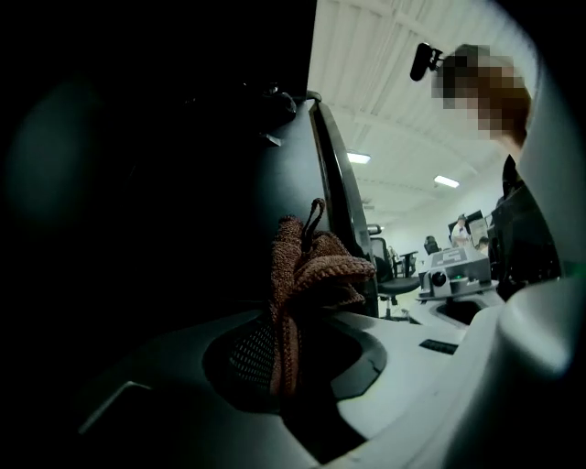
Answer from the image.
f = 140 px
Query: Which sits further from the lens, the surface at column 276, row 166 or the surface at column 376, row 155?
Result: The surface at column 376, row 155
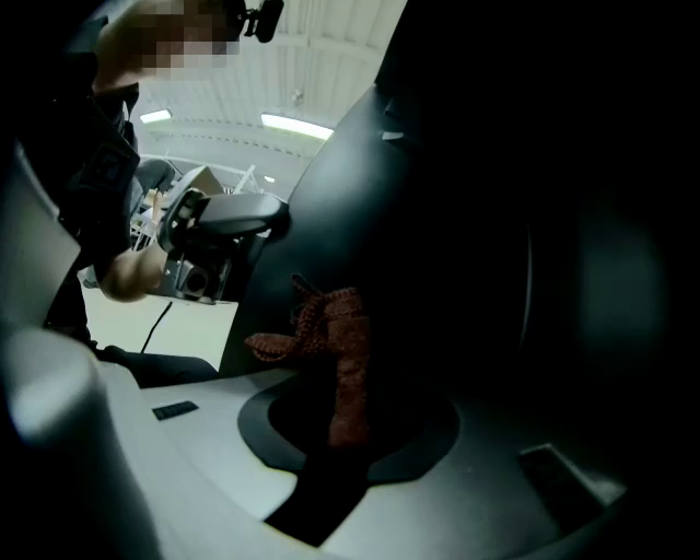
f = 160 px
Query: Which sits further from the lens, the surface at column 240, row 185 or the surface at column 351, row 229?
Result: The surface at column 240, row 185
